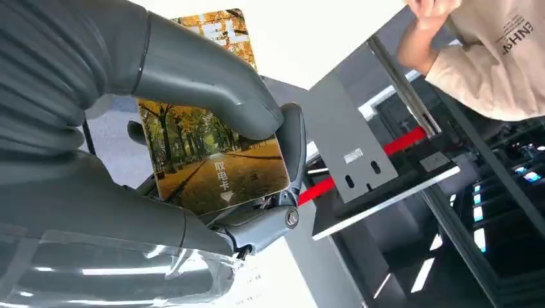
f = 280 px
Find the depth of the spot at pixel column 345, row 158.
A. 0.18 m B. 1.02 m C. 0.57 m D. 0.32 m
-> B
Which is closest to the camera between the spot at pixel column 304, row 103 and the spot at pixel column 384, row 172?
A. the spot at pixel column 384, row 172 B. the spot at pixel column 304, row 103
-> A
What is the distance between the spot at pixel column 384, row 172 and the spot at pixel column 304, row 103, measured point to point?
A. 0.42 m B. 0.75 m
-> A
